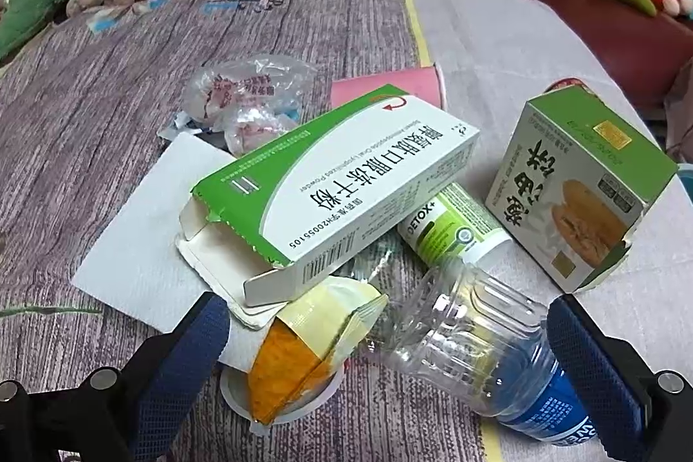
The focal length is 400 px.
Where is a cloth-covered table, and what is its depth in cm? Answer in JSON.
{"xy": [75, 132], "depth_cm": 32.5}
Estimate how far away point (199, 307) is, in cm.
9.5
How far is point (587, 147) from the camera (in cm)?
19.8
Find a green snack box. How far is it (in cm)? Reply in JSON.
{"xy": [583, 184], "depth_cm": 20.5}
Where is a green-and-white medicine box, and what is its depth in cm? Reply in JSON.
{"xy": [332, 184], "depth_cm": 17.3}
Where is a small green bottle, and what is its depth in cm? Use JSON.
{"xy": [448, 222], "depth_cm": 22.6}
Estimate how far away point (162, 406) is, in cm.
6.6
